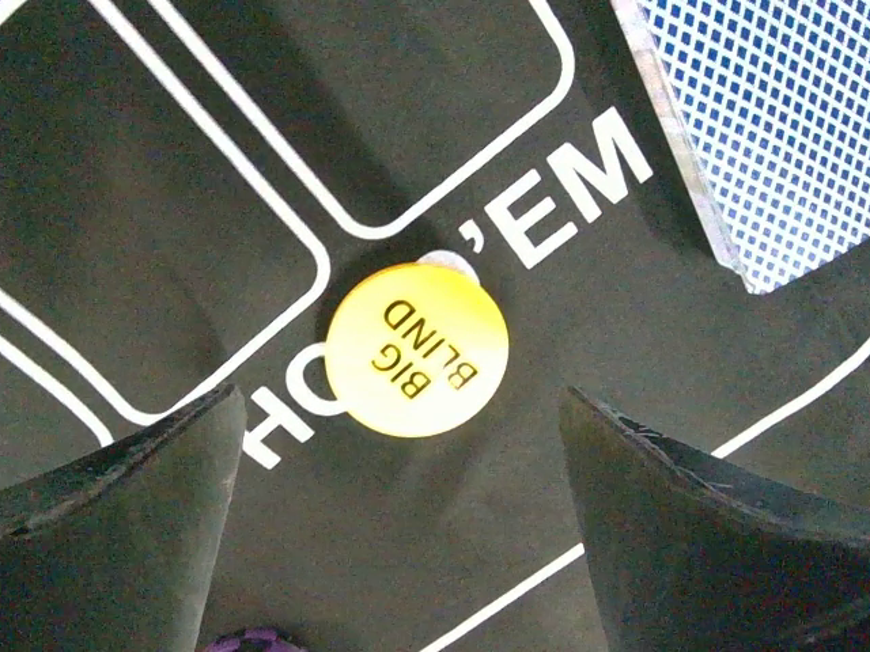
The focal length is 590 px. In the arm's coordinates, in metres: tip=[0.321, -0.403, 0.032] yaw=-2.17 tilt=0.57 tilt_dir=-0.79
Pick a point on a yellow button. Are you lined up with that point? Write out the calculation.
Yellow button: pixel (419, 333)
Spot straight below the gripper: (390, 376)
Offset right in the picture: about 0.007 m
Offset up in the picture: about 0.012 m
Picture right, in the arm's axes = (cos(yaw), sin(yaw)) = (cos(-2.17), sin(-2.17)) = (-0.564, -0.826)
Picture up, in the arm's axes = (-sin(yaw), cos(yaw)) = (0.826, -0.564)
Move = offset right * picture right + offset up * picture up = 0.007 * (-0.564, -0.826) + 0.012 * (0.826, -0.564) = (0.006, -0.013) m
New position = tip + move = (0.321, -0.403) + (0.006, -0.013) = (0.327, -0.416) m
Length of the move = sqrt(0.006^2 + (-0.013)^2) = 0.014 m
Lined up (within 0.02 m)? 0.014 < 0.02, so yes
